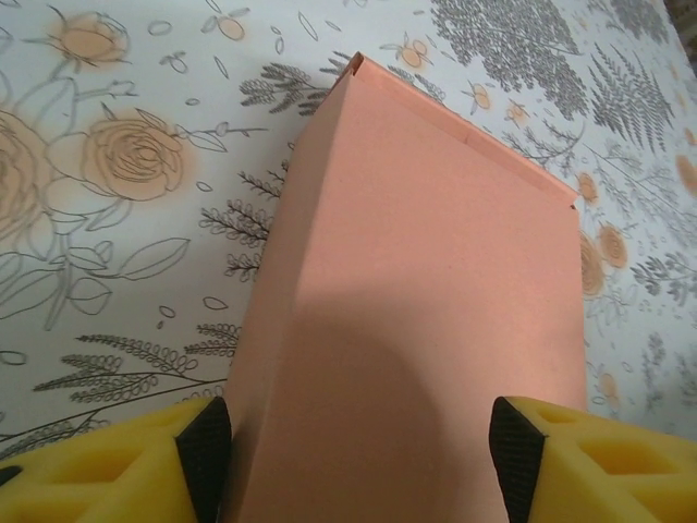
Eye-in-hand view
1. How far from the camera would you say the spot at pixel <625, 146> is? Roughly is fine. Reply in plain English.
Maybe 31cm.
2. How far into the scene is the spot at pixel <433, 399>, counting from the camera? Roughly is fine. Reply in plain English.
11cm or so.
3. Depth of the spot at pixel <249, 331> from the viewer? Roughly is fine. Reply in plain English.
About 12cm.
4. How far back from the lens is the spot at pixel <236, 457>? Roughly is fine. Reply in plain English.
Approximately 9cm.
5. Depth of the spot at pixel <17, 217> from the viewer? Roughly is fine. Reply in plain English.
The camera is 10cm from the spot at pixel <17, 217>.
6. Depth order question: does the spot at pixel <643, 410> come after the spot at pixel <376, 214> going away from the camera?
Yes.
